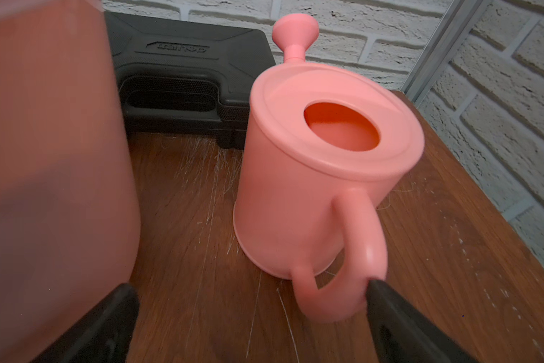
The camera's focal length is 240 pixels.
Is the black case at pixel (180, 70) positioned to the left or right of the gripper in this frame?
left

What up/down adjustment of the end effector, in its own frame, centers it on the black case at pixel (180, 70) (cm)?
up by 5.4 cm

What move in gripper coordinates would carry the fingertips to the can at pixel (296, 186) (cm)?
right by 2.0 cm; up by 2.7 cm; forward by 3.3 cm

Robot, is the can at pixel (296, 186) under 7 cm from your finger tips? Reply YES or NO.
YES

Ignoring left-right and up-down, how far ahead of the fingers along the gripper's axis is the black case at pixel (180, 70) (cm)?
19.1 cm

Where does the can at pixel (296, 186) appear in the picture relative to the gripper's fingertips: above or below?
above

